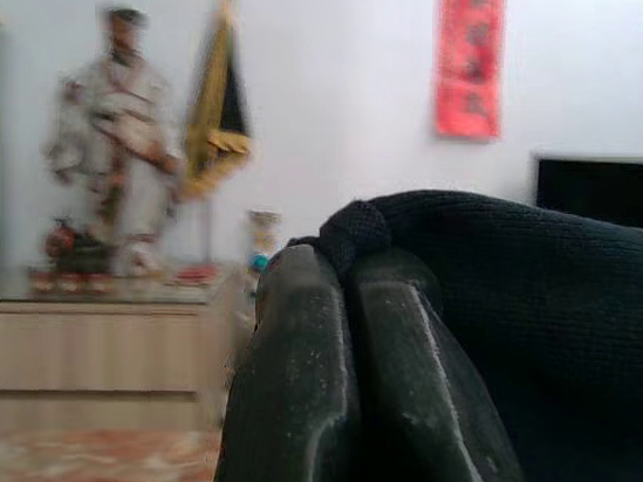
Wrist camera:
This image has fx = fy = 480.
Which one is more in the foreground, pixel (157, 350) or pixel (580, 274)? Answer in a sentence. Pixel (580, 274) is nearer the lens.
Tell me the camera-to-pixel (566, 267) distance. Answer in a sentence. I'd say 89 millimetres.
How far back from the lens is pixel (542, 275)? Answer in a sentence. The camera is 89 millimetres from pixel (542, 275).
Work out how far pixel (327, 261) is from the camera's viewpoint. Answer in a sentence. The camera is 87 millimetres from pixel (327, 261).
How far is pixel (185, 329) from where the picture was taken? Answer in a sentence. The camera is 841 millimetres from pixel (185, 329).
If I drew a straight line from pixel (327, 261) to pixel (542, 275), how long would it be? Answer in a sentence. The distance is about 40 millimetres.
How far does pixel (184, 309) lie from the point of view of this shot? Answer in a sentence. That's 881 millimetres.
